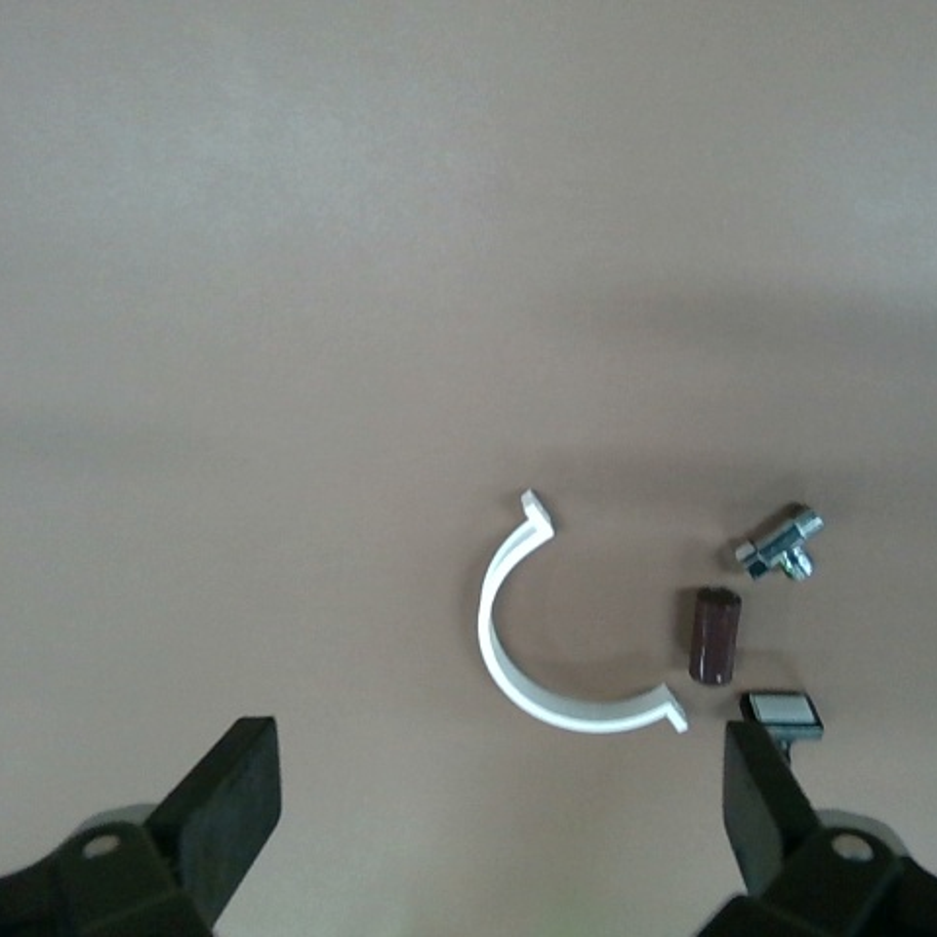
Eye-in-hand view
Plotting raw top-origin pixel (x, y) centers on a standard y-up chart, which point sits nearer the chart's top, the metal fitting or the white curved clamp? The white curved clamp.
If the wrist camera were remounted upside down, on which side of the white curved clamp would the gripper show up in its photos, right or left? Right.
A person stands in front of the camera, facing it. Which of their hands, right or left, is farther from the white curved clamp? Right.
